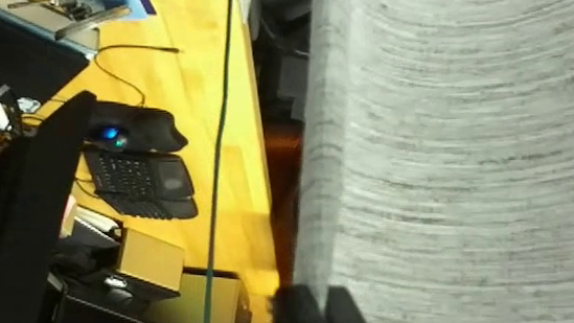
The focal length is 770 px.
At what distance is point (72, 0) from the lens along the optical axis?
3.960 feet

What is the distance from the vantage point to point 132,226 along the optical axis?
2302 millimetres

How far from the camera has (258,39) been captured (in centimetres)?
242.0

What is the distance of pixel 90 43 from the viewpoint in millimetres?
1289

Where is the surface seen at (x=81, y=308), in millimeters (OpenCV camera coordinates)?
(-613, 438, 2202)

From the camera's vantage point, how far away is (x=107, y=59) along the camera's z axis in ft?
4.57

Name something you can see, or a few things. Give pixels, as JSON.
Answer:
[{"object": "fabric", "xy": [561, 110]}]

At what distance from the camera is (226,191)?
1822mm

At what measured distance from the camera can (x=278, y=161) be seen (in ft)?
6.52

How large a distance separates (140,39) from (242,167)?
45.7 cm

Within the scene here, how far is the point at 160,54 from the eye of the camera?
1.35 m

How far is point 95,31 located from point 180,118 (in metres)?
0.31

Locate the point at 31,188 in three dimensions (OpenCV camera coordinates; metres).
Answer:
(-0.353, 0.036, 1.025)
